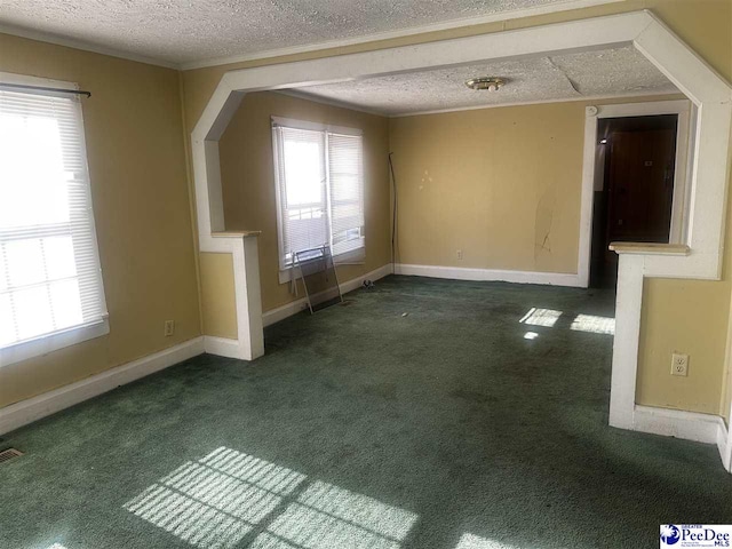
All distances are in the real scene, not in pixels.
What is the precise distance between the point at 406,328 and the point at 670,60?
9.87 feet

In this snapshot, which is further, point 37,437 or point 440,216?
point 440,216

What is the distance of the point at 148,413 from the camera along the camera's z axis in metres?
3.11

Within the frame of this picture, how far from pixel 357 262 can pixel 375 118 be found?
200 centimetres

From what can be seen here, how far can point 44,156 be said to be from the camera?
2.98m

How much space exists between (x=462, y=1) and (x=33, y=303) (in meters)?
2.97

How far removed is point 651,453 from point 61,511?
2.81 meters

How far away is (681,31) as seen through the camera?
93.7 inches

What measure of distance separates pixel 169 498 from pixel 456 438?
1.47 metres

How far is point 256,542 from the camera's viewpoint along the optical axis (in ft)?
6.50

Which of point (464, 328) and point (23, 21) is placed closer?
point (23, 21)

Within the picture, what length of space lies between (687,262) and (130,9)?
124 inches

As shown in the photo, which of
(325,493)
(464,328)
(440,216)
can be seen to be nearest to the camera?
(325,493)

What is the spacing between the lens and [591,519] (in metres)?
2.06

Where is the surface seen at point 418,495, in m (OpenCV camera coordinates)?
(0.23, 0.99, 2.24)

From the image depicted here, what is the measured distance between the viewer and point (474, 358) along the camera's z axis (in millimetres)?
3932

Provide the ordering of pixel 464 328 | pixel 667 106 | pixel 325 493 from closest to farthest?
pixel 325 493 → pixel 464 328 → pixel 667 106

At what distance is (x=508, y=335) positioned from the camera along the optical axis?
4449 mm

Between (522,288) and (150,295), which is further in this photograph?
(522,288)

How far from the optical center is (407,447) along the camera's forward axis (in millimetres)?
2646

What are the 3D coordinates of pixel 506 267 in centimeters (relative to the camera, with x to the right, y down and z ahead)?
(189, -10, 671)

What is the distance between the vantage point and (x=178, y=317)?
4.00 metres

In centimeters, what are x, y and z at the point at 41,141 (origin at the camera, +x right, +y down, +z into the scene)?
(-193, -79, 297)
